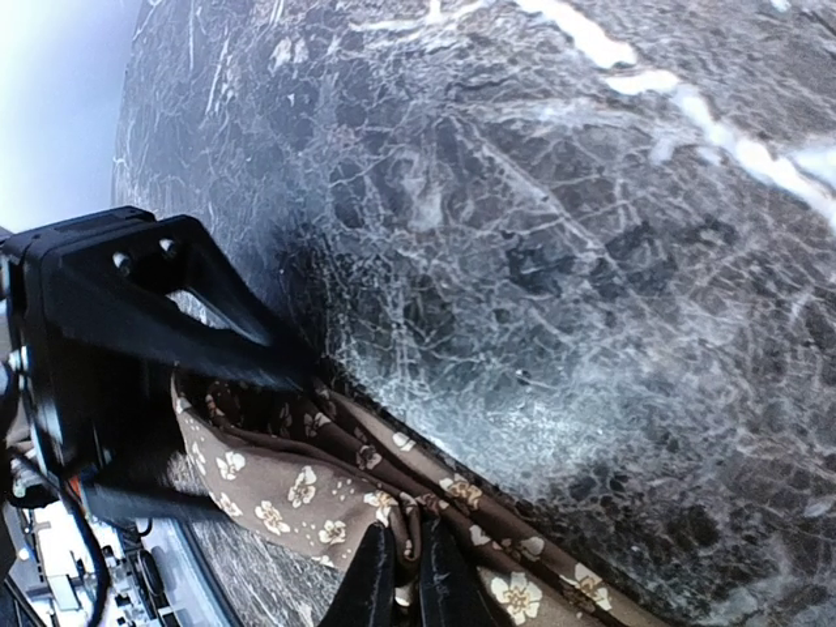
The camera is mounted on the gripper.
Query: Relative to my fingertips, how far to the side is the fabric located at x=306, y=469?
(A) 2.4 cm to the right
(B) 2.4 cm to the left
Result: (B)
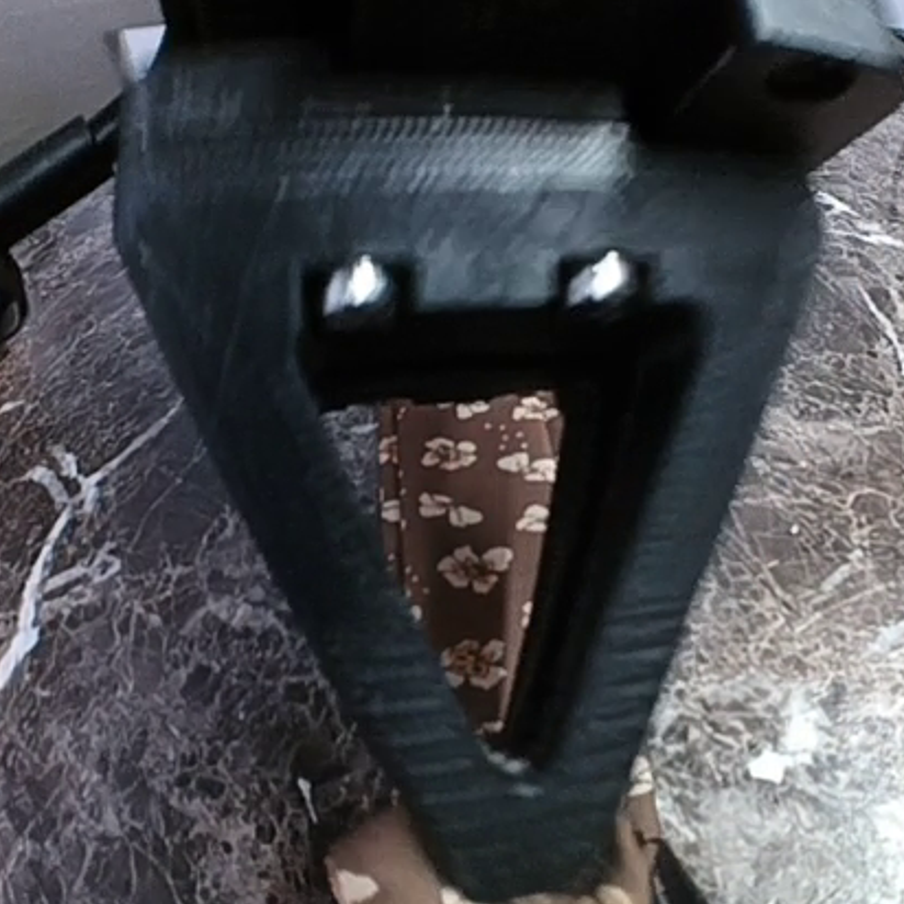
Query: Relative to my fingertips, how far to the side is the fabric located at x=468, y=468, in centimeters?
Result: 1.3 cm to the left.
